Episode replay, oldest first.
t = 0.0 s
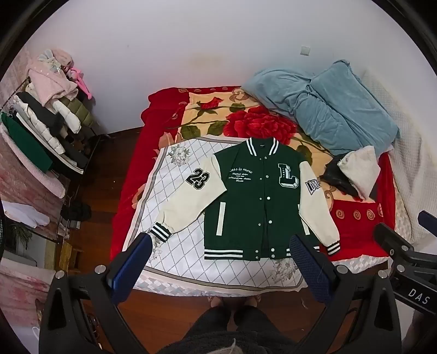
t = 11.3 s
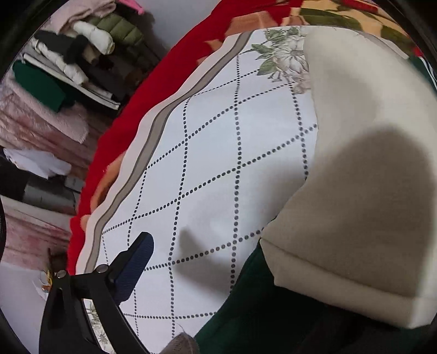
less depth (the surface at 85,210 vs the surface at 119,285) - The surface at 119,285
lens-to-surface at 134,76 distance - 1204 millimetres
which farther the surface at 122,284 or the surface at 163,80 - The surface at 163,80
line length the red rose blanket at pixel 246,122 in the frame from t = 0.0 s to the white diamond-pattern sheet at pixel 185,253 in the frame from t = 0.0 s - 896 millimetres
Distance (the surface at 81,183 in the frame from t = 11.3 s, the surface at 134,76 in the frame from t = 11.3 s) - 1124 millimetres
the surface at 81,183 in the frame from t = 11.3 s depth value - 1092 millimetres
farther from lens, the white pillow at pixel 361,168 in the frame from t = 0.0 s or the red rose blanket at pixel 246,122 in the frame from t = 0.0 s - The red rose blanket
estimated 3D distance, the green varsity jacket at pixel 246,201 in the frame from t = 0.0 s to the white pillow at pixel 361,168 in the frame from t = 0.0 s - 719 millimetres
